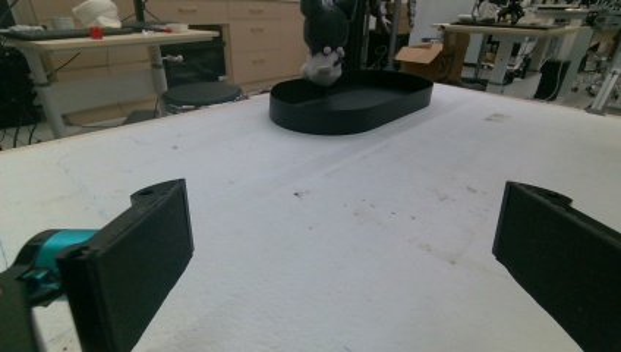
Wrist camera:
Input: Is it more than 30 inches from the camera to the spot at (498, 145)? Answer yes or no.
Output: no
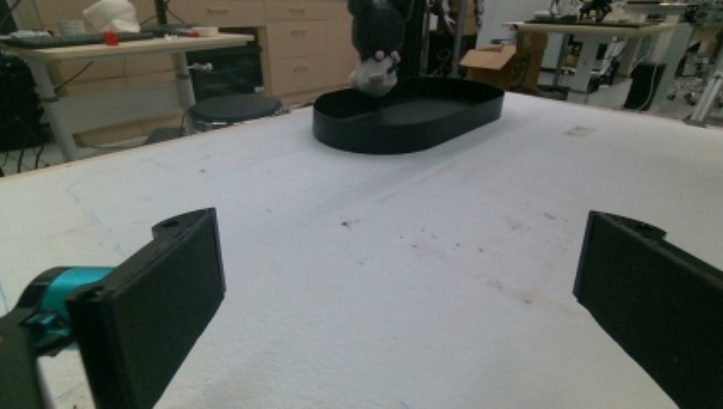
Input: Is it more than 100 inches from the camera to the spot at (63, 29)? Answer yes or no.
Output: no
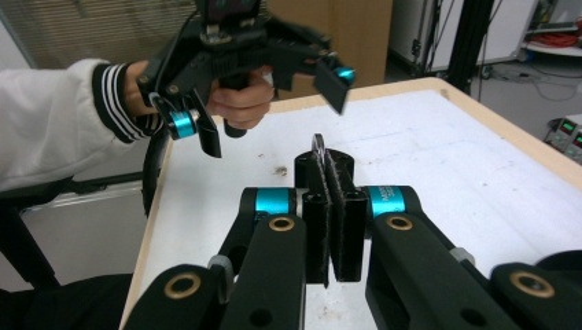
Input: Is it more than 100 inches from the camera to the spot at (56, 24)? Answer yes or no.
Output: no
